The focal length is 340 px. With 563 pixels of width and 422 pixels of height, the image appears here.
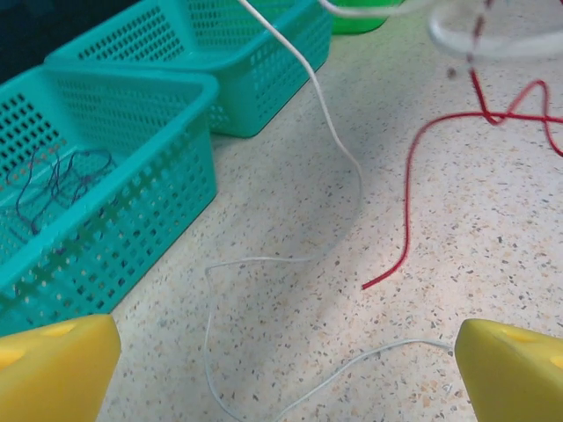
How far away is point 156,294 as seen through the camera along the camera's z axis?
273 millimetres

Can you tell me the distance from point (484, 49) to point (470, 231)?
27.2cm

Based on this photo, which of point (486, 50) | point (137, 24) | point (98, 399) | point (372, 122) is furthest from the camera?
point (137, 24)

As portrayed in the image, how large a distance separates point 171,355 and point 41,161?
36.5 cm

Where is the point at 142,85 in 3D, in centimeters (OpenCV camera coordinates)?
(-13.2, -11.8, 32.1)

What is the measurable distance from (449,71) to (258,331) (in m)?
0.342

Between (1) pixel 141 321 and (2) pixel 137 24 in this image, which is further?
(2) pixel 137 24

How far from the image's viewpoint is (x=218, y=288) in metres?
0.262

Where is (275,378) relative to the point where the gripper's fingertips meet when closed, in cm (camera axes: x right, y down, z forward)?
(-0.5, 6.8, 11.4)

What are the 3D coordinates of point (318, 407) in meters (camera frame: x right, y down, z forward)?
(0.021, 0.110, 0.190)

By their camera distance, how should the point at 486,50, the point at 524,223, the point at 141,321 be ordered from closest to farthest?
the point at 524,223 → the point at 141,321 → the point at 486,50

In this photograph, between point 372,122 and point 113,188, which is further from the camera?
point 372,122

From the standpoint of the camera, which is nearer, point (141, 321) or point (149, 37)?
point (141, 321)

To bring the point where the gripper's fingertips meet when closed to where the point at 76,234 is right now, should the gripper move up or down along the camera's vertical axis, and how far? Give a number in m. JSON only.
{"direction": "up", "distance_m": 0.020}

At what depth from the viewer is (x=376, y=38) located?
482 millimetres

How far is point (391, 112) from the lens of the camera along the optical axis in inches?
14.04

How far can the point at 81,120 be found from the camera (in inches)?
17.45

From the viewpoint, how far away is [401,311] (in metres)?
0.214

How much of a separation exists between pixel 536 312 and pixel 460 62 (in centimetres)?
30.2

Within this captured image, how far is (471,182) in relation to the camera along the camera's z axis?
0.268 meters

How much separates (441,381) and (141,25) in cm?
61.6

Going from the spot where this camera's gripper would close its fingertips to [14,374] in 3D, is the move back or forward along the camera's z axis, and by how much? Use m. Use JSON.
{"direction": "back", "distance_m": 0.030}

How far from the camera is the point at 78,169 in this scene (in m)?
0.437

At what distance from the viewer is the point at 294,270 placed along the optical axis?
10.08 inches

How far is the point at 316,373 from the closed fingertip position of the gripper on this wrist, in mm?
128

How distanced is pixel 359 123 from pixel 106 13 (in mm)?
468

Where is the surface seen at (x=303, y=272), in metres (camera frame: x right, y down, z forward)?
(0.017, 0.046, 0.252)
